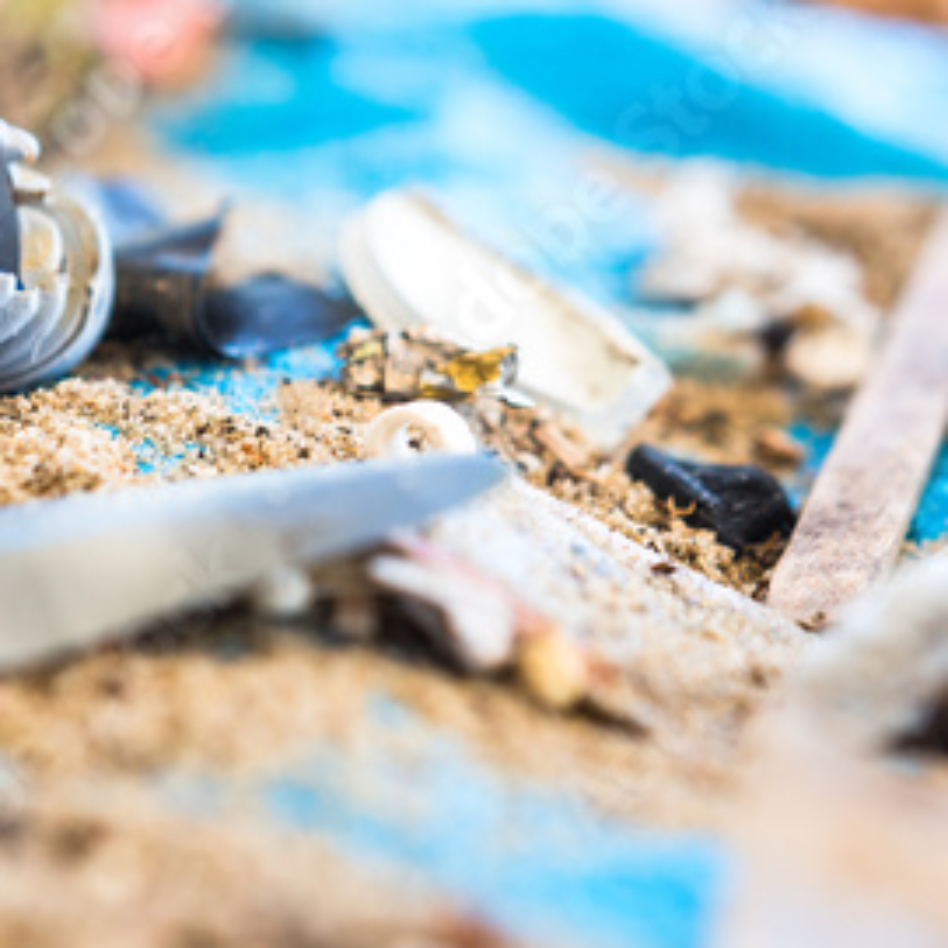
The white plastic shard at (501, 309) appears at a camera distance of 17.6 cm.
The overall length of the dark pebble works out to 1.4 cm.
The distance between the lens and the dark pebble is 16.2 cm.
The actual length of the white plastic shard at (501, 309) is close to 3.2 cm.
